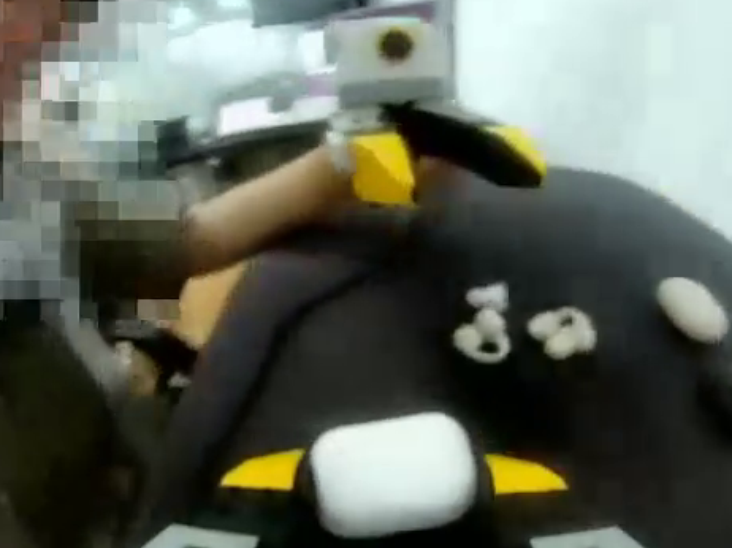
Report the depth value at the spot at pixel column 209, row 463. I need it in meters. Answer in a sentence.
In camera coordinates, the spot at pixel column 209, row 463 has a depth of 0.122 m.
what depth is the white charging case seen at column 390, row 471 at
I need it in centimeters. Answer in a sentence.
The white charging case seen at column 390, row 471 appears at a camera distance of 7.7 cm.
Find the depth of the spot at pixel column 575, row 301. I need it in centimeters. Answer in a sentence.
The depth of the spot at pixel column 575, row 301 is 20.2 cm.
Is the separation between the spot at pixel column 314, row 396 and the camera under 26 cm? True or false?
True.
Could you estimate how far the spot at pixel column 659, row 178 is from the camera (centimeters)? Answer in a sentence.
In camera coordinates, the spot at pixel column 659, row 178 has a depth of 48.0 cm.
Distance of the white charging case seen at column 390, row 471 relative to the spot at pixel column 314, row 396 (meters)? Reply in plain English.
Straight-line distance, the spot at pixel column 314, row 396 to the white charging case seen at column 390, row 471: 0.085 m.
